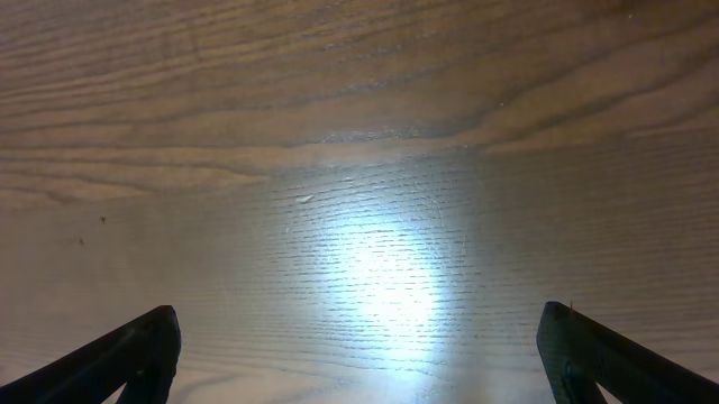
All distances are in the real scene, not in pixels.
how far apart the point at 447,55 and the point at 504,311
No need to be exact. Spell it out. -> seventeen centimetres
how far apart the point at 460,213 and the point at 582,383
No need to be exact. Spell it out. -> fifteen centimetres
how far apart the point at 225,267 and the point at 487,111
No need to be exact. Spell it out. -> twenty-two centimetres
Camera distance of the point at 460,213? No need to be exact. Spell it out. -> twenty-three centimetres
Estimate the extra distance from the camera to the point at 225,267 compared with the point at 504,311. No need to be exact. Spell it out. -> four centimetres
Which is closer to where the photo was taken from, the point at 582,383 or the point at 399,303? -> the point at 582,383
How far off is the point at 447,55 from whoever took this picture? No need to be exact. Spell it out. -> twenty centimetres
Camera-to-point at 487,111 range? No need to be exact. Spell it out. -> twenty-one centimetres
